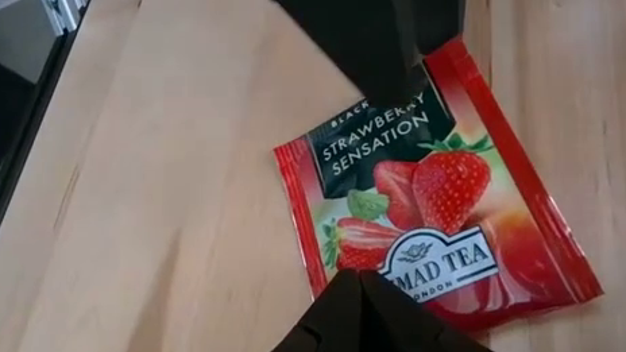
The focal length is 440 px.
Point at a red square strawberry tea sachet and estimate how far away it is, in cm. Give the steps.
Position in the image: (424, 204)
Edge pixels: (314, 288), (530, 165)
Size in pixels = √((530 - 314)² + (288 - 165)²) = 249 px
True size ≈ 5.8 cm
Depth = focal length · true size / size in pixels = 440 · 5.8 / 249 = 10.2 cm
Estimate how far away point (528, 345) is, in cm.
8.6
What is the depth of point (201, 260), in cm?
12.9
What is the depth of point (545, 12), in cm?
10.8
